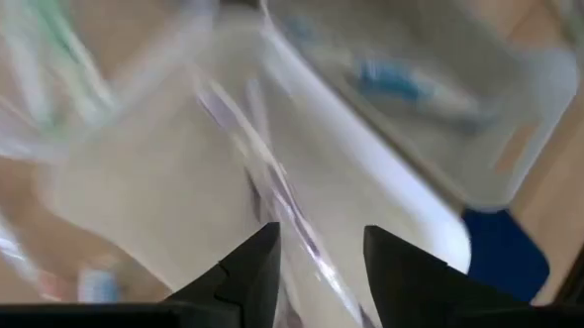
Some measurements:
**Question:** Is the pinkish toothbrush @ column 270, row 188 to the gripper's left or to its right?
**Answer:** Left.

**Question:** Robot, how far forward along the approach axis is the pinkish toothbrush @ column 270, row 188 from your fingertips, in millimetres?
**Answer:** 119 millimetres.

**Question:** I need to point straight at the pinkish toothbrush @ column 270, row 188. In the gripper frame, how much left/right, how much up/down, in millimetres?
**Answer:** 27 millimetres to the left, 29 millimetres down.

